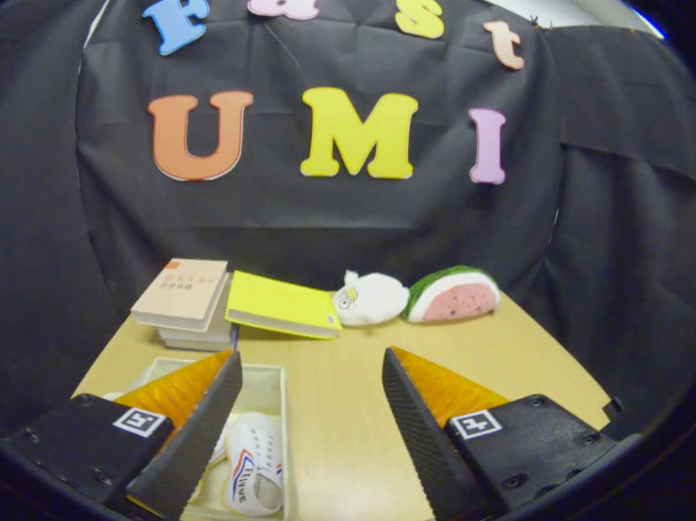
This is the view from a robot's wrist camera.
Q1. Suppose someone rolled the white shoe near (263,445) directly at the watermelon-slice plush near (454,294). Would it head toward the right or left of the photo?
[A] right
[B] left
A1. A

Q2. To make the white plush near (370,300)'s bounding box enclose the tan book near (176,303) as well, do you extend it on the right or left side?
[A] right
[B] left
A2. B

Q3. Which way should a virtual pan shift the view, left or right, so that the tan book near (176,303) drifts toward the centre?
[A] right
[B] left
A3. B

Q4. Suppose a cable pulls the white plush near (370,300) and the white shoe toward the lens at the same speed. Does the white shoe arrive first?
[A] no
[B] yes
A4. B

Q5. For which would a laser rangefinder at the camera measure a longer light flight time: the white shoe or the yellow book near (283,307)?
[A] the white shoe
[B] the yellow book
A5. B

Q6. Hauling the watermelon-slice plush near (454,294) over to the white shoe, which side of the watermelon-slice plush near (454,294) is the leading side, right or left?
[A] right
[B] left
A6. B

